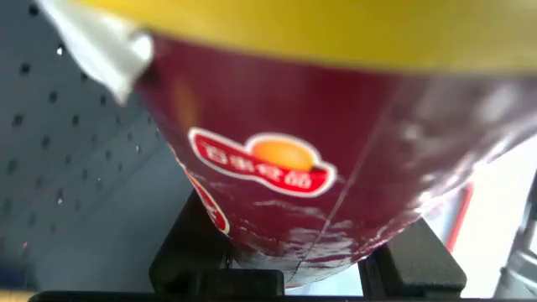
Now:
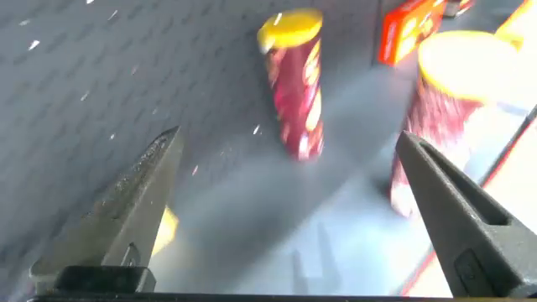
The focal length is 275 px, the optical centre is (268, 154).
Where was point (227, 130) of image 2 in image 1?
[113, 110]
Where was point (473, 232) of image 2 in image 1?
on the gripper
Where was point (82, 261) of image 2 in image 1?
on the gripper
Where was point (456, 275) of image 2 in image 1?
on the gripper
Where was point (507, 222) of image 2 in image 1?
on the gripper
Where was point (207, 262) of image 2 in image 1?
out of view
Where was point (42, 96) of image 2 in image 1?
out of view
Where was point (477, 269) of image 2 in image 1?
on the gripper
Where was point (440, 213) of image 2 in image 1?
on the gripper
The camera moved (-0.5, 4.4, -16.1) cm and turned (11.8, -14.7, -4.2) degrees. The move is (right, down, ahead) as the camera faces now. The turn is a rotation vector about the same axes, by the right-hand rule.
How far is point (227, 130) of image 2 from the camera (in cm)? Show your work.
Match in image 1: (113, 110)
Lens distortion: small
Corrected for the turn = (113, 110) rotated by (-11.8, 14.7, 4.2) degrees = (199, 161)
Disparity in y = 161 − 130 = 31 px
Pixels from centre = 161 − 154 = 7 px
Depth = (focal length × move down − pixels from centre × move ahead) / disparity = (275 × 4.4 − 7 × (-16.1)) / 31 = (1210 − (-112.7)) / 31 = 1322.7 / 31 = 42.7 cm
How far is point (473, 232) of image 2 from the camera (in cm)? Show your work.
Match in image 1: it moves with the camera, so can't triangulate
Estimated depth ≈ 7.8 cm
